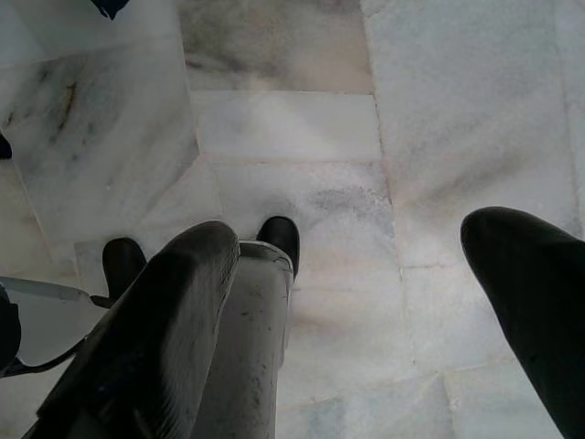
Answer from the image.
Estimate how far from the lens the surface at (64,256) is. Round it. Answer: Around 61cm
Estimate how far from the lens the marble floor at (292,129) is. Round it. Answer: Around 61cm
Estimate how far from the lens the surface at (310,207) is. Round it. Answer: Around 61cm
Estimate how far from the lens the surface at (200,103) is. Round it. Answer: Around 60cm
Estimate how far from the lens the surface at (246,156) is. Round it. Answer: Around 61cm
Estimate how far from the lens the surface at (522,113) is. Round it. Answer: Around 62cm
